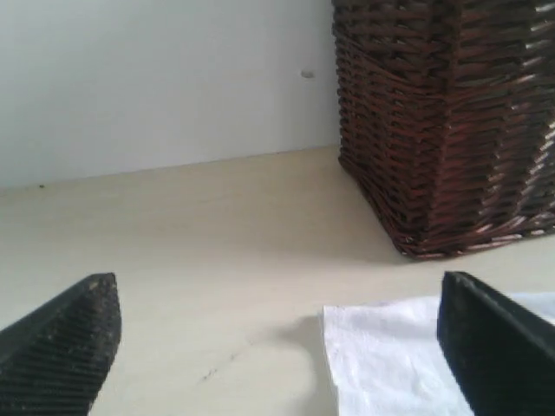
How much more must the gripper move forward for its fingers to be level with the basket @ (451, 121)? 25.4 centimeters
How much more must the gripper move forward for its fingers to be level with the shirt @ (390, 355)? 19.7 centimeters
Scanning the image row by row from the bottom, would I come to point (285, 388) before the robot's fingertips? yes
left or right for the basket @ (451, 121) right
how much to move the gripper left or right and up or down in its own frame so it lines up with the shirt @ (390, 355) right by 9.7 centimeters / down by 19.4 centimeters
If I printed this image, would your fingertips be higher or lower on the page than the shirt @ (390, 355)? higher
